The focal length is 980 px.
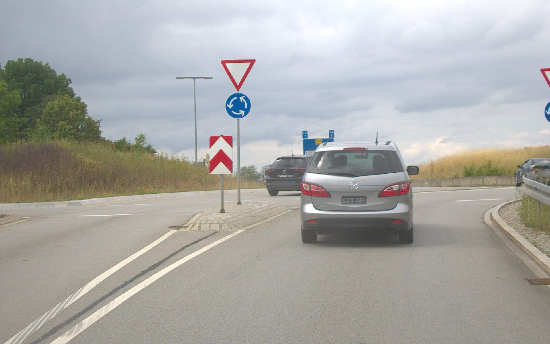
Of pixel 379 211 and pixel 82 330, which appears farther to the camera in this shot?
pixel 379 211

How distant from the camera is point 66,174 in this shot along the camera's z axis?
40.8 metres

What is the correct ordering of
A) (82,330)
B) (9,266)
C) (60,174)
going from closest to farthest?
(82,330)
(9,266)
(60,174)

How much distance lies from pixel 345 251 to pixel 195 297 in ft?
16.0

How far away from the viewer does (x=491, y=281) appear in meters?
11.5

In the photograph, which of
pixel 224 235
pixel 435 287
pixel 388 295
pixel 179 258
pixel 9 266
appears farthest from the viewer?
pixel 224 235

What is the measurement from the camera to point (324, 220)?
14.4m

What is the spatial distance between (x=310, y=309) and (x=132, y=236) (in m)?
8.67

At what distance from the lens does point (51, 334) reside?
327 inches

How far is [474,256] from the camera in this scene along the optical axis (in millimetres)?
14091

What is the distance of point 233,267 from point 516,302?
410cm

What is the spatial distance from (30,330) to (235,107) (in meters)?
14.0

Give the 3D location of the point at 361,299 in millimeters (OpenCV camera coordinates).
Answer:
(916, 1343, 10152)

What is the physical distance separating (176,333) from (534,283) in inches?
195

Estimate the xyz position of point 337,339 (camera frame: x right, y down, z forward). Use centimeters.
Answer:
(53, 141, 812)

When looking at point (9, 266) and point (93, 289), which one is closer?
point (93, 289)

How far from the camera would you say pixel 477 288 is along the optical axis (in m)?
10.9

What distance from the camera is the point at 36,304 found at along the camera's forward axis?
9765 millimetres

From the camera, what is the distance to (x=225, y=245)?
15.9 m

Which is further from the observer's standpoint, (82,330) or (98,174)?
(98,174)

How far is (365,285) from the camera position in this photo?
11.2 metres

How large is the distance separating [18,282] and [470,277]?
5368mm

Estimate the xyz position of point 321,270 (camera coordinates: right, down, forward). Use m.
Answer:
(0.62, 1.30, 12.57)
